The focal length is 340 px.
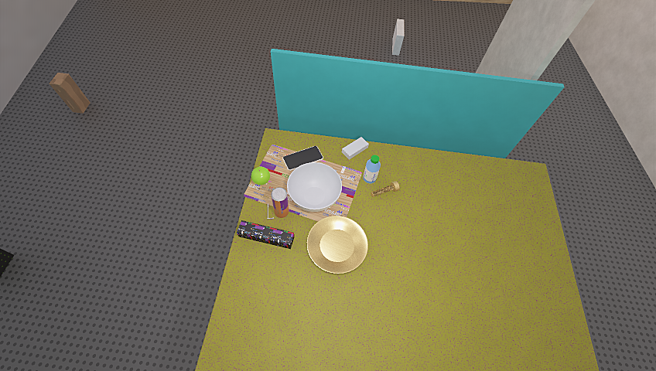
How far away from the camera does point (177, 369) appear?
1728 millimetres

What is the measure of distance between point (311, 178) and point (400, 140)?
68.2cm

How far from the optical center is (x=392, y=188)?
1.29 m

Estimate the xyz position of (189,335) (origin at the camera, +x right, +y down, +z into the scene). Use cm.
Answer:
(-73.7, 79.4, 181.4)

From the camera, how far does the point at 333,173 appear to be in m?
1.27

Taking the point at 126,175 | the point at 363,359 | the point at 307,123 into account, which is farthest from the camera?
the point at 126,175

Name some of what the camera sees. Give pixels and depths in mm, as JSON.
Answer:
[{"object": "can", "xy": [280, 202], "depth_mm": 1130}, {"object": "block", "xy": [355, 148], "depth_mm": 1385}, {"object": "bowl", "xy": [314, 186], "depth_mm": 1305}, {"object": "box", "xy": [265, 234], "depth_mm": 1156}]

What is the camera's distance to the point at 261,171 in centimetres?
125.8

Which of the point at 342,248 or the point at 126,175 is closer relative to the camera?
the point at 342,248

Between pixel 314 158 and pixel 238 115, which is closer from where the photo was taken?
pixel 314 158

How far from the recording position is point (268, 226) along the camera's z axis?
1.17m

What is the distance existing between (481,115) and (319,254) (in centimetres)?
100.7

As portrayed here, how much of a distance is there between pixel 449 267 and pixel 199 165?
1.83 meters

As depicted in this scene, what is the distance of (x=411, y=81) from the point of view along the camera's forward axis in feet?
4.77

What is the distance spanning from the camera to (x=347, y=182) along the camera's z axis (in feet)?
4.36

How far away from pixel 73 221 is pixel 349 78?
191.1 centimetres

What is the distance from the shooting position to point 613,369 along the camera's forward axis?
1.82 meters

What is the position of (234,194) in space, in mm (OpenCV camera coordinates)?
(-624, 59, 2269)
